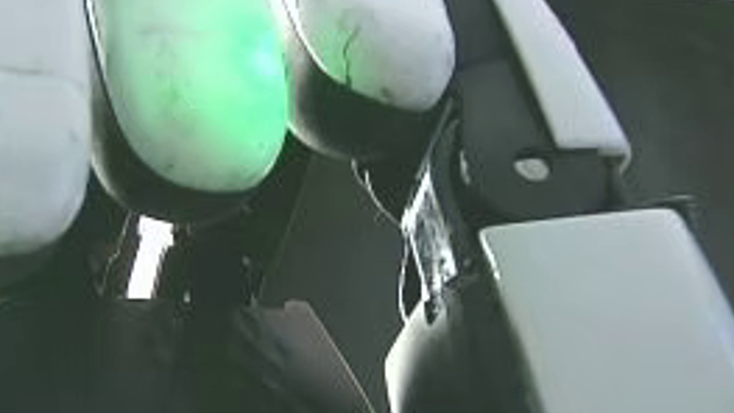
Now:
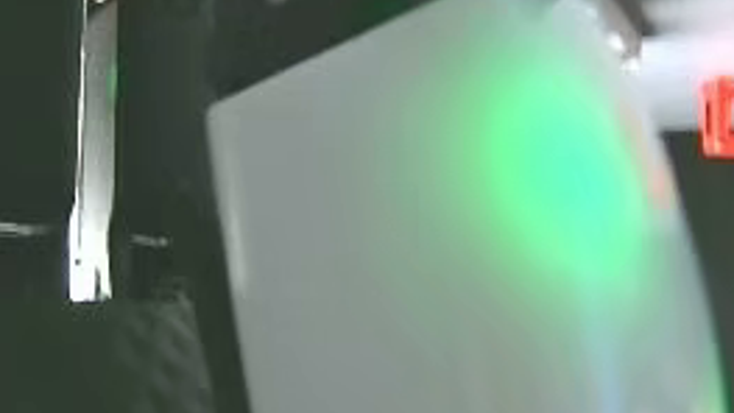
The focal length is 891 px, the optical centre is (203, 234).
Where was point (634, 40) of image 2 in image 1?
out of view
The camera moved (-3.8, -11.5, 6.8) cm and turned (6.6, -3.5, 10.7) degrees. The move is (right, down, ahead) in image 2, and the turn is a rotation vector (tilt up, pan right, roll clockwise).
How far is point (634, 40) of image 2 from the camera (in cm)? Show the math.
Same point in image 1: out of view, so can't triangulate
Estimated depth ≈ 36.4 cm
